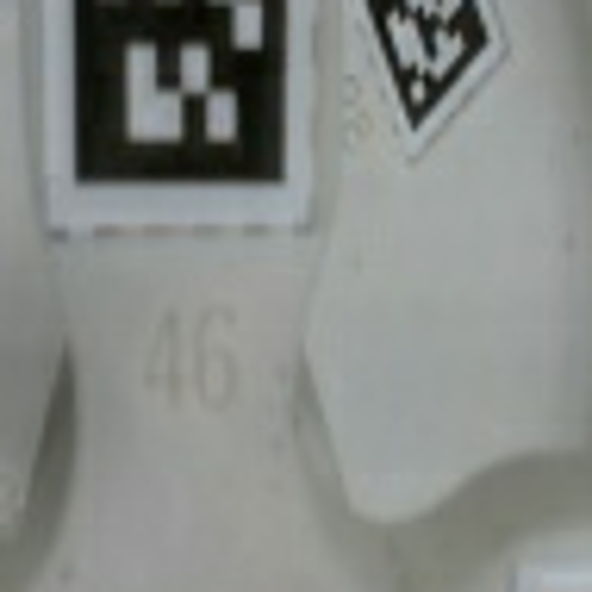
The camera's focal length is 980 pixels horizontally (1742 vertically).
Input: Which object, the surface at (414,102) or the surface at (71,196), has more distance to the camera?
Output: The surface at (414,102)
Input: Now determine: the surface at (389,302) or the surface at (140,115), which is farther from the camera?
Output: The surface at (389,302)
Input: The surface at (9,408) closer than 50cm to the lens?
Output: Yes
